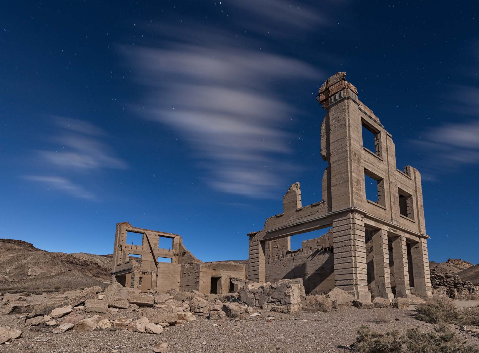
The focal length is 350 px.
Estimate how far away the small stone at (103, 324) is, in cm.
814.1
